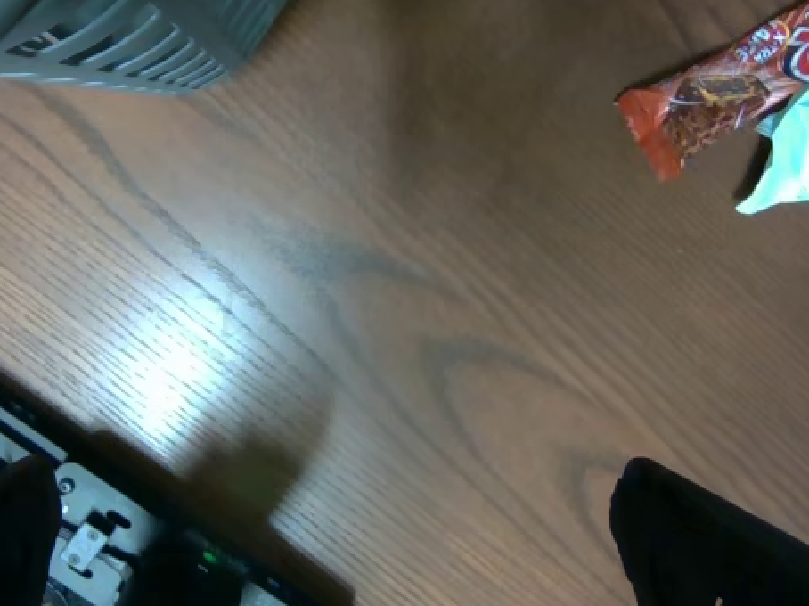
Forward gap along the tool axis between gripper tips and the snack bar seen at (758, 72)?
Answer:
0.251 metres along the approach axis.
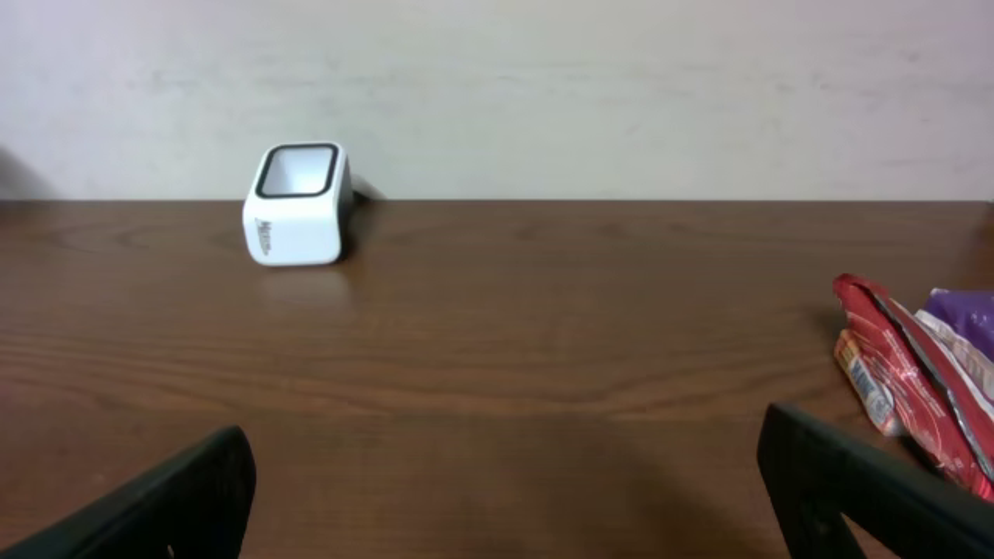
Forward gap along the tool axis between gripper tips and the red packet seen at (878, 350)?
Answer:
0.193 metres along the approach axis.
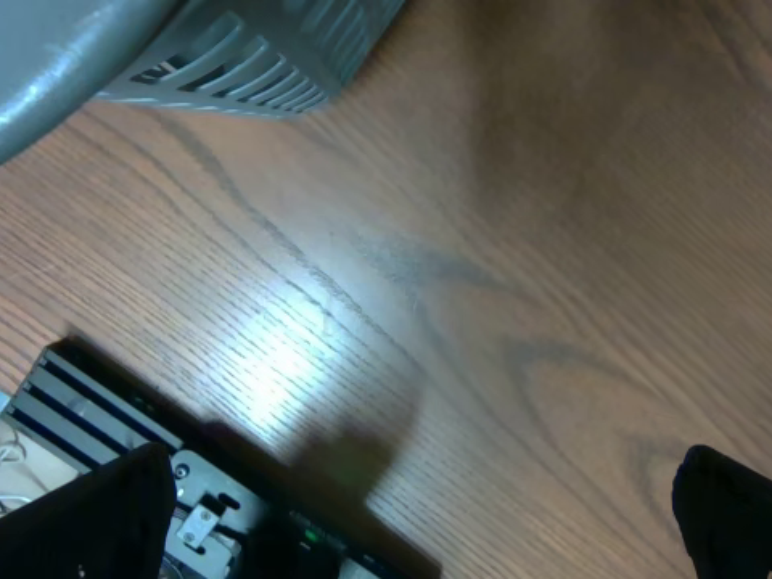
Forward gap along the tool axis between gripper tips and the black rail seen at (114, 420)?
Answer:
0.193 metres along the approach axis.
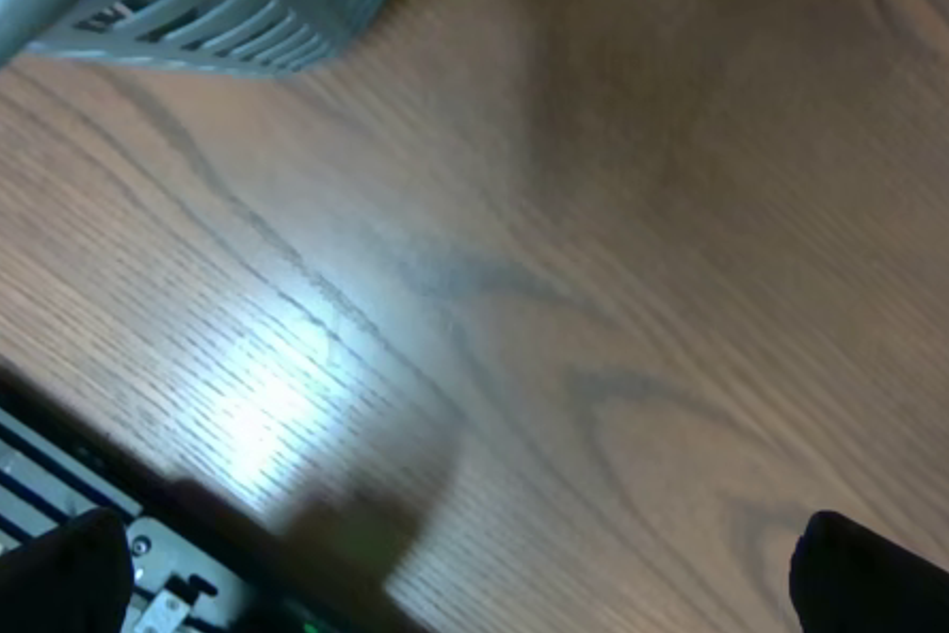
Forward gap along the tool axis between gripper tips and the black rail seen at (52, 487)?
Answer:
0.191 metres along the approach axis.
